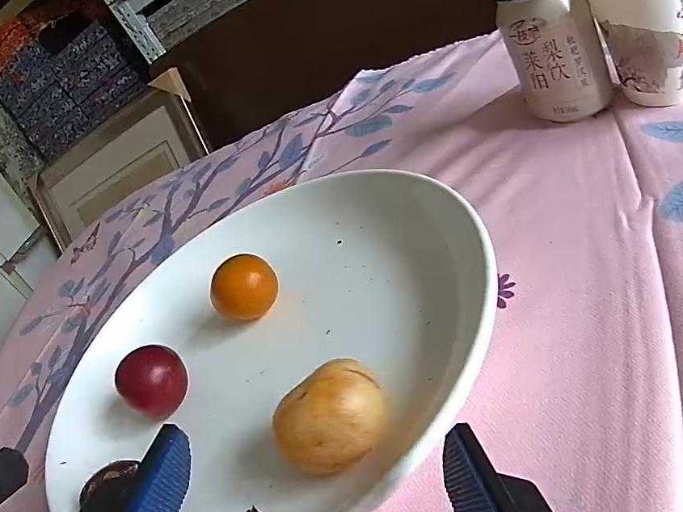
Query: Please tell me the depth of the red fruit near (152, 380) as seen from the camera. Round it.
Result: about 24 cm
Query: Give the depth of the plate near (381, 258) relative to the camera. Round it.
Result: about 27 cm
Query: Work out which of the drink can near (554, 52) and the paper cup near (647, 31) is closer to the camera.
Result: the paper cup
Query: Depth estimate for the yellow-orange fruit near (330, 427), please. Round it.
Result: about 16 cm
Query: Find the true width of the red fruit near (152, 380). Round it.
Result: about 4 cm
Query: Before I pick it up, is the yellow-orange fruit near (330, 427) wider than 2 cm?
Result: yep
Query: The plate near (381, 258) from the paper cup near (647, 31), distance? Round it.
Result: about 21 cm
